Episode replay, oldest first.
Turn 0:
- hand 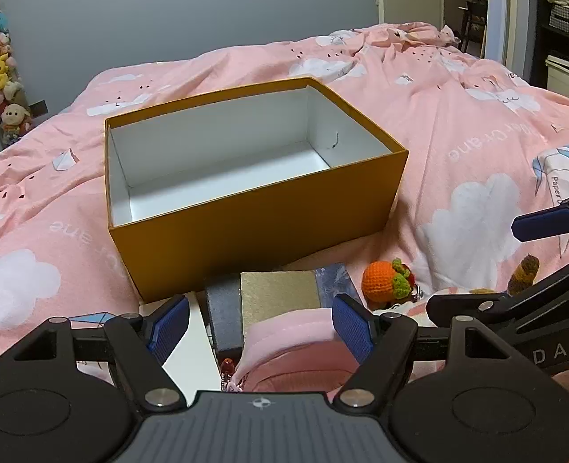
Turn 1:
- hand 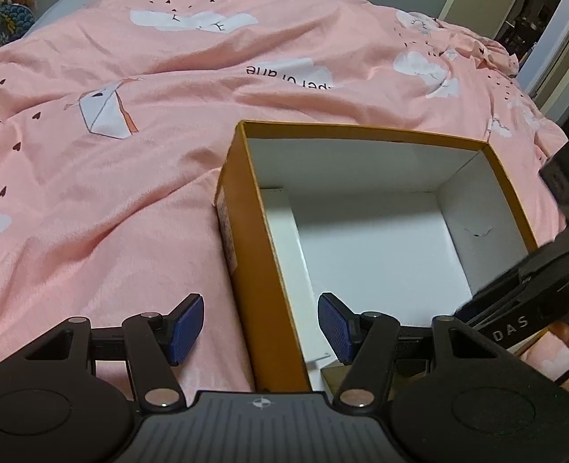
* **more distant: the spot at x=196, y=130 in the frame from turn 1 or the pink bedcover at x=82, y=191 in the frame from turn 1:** the spot at x=196, y=130 in the frame from turn 1
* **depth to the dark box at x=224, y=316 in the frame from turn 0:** 27 cm
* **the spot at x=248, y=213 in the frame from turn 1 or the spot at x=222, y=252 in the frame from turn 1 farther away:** the spot at x=222, y=252 in the frame from turn 1
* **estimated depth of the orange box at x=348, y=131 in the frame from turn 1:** 25 cm
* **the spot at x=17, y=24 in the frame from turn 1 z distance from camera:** 103 cm
